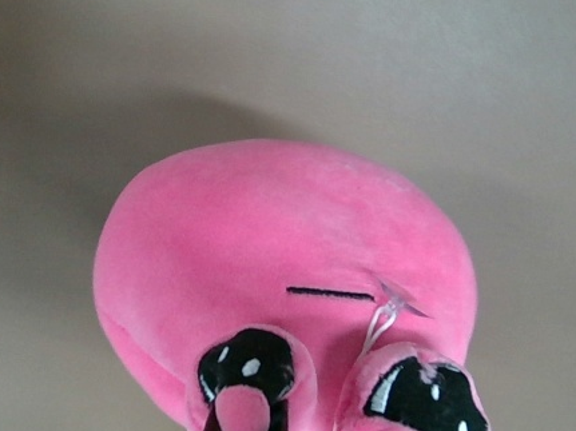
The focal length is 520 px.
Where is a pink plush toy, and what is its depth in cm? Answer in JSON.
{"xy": [270, 271], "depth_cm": 22.1}
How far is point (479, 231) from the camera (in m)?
0.462
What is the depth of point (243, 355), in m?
0.170
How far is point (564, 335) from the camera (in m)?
0.503
